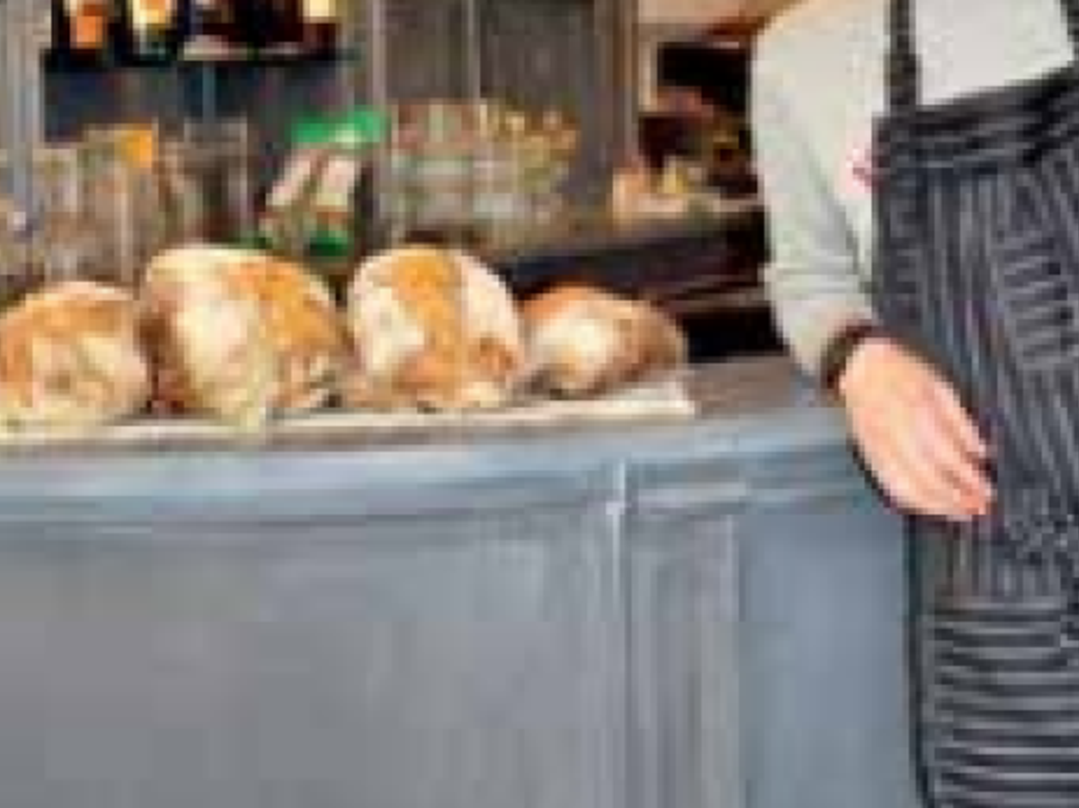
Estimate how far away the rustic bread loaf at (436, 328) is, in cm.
212.1
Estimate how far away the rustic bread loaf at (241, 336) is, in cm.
207.6
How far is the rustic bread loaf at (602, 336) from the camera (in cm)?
220.3
